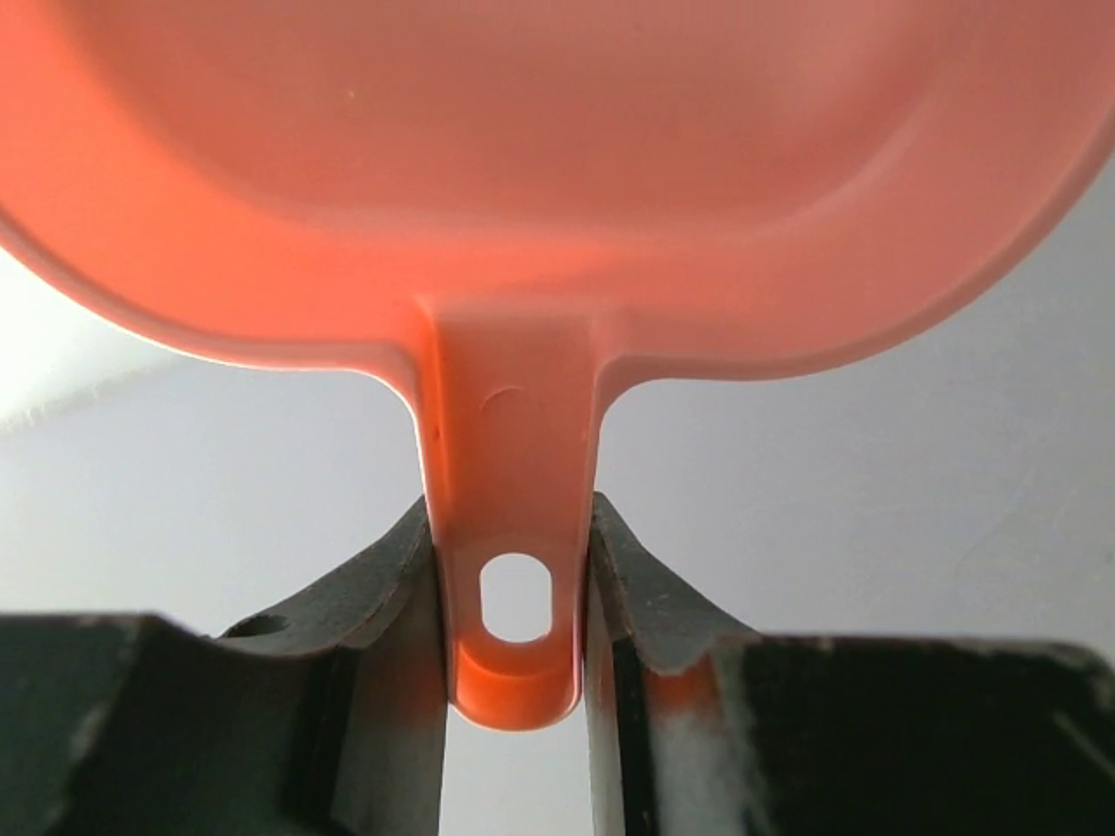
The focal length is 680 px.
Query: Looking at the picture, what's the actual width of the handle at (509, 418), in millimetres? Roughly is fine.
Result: 25 millimeters
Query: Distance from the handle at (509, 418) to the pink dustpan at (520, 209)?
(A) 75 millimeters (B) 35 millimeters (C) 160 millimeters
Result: B
